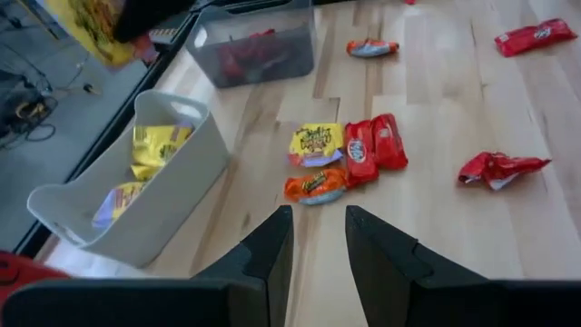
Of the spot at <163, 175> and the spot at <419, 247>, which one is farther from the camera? The spot at <163, 175>.
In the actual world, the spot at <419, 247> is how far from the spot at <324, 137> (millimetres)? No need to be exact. Approx. 292 millimeters.
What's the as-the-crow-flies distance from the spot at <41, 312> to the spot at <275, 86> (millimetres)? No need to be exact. Approx. 452 millimeters.
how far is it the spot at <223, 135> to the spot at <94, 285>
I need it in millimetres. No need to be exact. Approx. 401 millimeters.
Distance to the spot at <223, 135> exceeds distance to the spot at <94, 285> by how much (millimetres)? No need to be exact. Approx. 389 millimeters.
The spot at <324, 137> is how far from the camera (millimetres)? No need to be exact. Approx. 359 millimeters.
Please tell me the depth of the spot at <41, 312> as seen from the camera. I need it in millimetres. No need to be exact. Approx. 36 millimeters.
